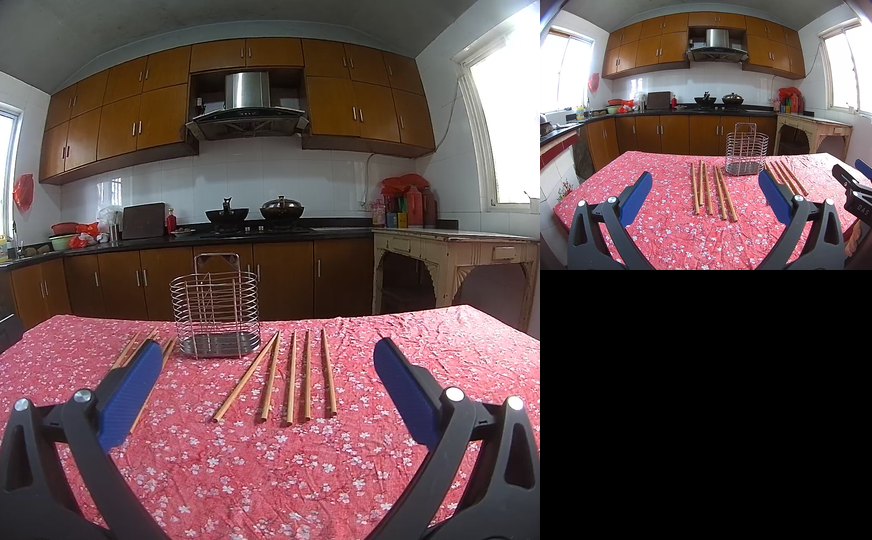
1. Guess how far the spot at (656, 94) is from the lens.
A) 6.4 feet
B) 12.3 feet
A
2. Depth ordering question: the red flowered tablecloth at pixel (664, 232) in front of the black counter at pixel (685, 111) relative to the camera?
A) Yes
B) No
A
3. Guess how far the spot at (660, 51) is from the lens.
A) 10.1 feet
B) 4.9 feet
B
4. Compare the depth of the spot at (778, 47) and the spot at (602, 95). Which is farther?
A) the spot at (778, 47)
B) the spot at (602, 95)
B
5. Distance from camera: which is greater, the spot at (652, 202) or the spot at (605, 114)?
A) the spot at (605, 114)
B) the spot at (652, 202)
A
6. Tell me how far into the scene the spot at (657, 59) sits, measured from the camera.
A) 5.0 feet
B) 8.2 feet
A
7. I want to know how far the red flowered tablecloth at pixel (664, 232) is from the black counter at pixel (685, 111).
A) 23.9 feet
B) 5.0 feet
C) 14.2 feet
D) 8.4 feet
B
